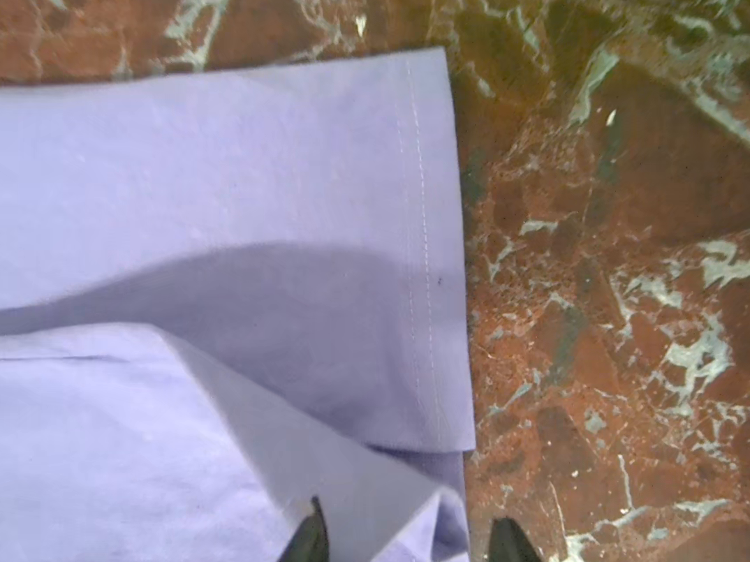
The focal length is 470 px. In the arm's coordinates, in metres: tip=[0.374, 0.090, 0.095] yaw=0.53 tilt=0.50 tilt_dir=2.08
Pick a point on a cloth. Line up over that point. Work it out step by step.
Cloth: at (110, 308)
Going straight down, the gripper lands at: (395, 422)
Offset right in the image: about -0.105 m
Offset up in the image: about 0.040 m
Image right, in the arm's axes = (cos(yaw), sin(yaw)) = (cos(0.53), sin(0.53)) = (0.863, 0.506)
Image up, in the arm's axes = (-sin(yaw), cos(yaw)) = (-0.506, 0.863)
Move = offset right * image right + offset up * image up = -0.105 * (0.863, 0.506) + 0.040 * (-0.506, 0.863) = (-0.111, -0.019) m
Goal = tip + move = (0.374, 0.090) + (-0.111, -0.019) = (0.263, 0.071) m
Distance to move = sqrt((-0.111)^2 + (-0.019)^2) = 0.113 m
Lined up to begin with (within 0.02 m)? 0.113 >= 0.02, so no
